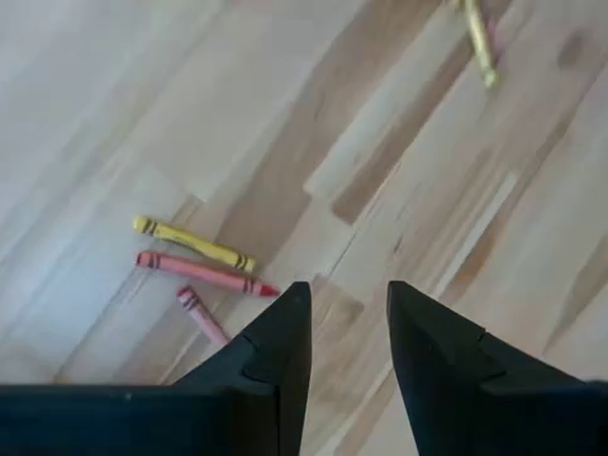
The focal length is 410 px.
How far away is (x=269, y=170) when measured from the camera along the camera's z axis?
27.7 cm

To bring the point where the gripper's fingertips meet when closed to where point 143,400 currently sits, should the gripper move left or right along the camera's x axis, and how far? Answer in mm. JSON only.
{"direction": "left", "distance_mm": 27}

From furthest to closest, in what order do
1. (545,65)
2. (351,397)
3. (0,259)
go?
1. (545,65)
2. (351,397)
3. (0,259)

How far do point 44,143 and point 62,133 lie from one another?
0.012m

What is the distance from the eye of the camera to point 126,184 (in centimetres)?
26.0

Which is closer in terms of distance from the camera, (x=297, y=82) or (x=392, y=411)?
(x=297, y=82)

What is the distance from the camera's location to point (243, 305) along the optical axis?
27.7cm

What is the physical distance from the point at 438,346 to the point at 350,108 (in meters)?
0.240

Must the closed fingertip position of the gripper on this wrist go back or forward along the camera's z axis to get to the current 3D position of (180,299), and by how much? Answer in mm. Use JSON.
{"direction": "forward", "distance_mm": 156}

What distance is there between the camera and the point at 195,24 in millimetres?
265

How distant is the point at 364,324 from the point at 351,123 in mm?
144

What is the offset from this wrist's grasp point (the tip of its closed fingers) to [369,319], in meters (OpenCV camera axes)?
(0.034, 0.047, 0.186)

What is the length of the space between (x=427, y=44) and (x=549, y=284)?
21.1 cm

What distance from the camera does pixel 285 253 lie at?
11.08 inches

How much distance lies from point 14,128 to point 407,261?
0.267 meters

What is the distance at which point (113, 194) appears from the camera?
0.259 metres

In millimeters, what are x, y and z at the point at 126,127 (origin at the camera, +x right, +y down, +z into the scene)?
(-111, -63, 259)

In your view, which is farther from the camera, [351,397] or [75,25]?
[351,397]

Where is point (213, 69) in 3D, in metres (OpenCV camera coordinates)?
(-0.059, -0.103, 0.268)

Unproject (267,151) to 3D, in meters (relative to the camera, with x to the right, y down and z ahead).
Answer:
(-0.024, -0.051, 0.277)

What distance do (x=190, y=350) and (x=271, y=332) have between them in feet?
0.708

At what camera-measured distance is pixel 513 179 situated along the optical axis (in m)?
0.315

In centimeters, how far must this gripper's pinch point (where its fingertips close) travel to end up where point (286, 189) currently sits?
17.9

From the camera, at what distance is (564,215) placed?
1.066ft

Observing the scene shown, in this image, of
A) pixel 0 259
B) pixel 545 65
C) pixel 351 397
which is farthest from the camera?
pixel 545 65

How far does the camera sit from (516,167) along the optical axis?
315 mm

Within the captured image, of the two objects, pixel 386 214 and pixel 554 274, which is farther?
pixel 554 274
